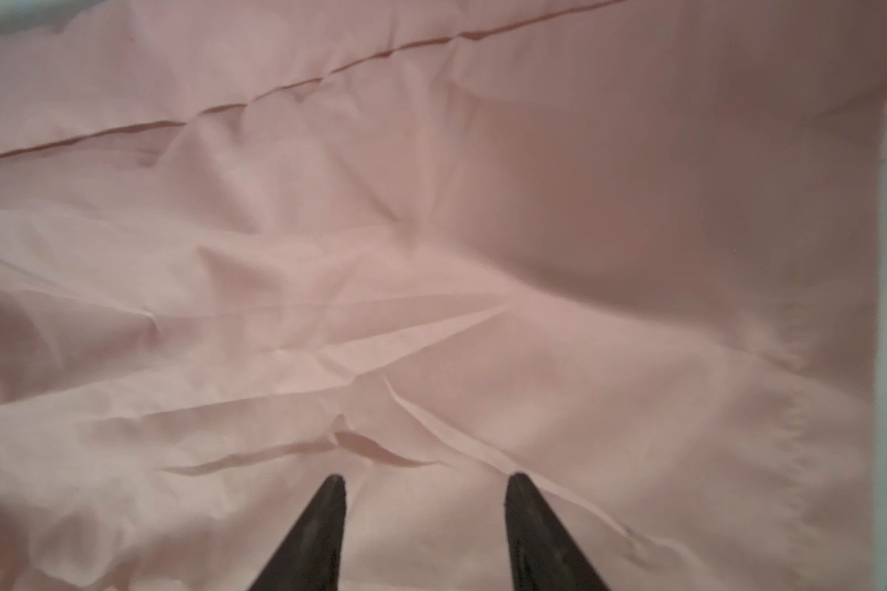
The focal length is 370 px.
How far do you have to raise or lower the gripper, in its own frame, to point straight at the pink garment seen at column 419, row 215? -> 4.0 centimeters up.
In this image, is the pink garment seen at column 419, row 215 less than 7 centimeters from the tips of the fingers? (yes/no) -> No.
